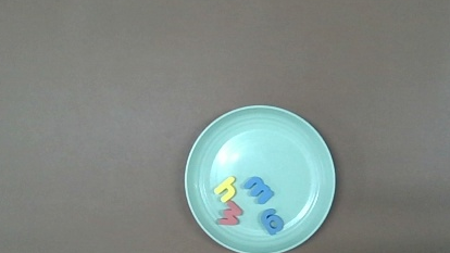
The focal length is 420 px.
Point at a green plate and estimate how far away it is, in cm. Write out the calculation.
Pixel: (267, 134)
Endpoints: (206, 127), (314, 234)
Span in the image = √((314 − 206)² + (234 − 127)²) = 152 px
True span ≈ 20.2 cm
Distance from the camera = focal length × true span ÷ span in the image = 420 × 20.2 ÷ 152 = 55.8 cm
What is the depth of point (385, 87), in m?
0.569
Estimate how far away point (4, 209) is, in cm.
61.1
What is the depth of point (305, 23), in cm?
57.4
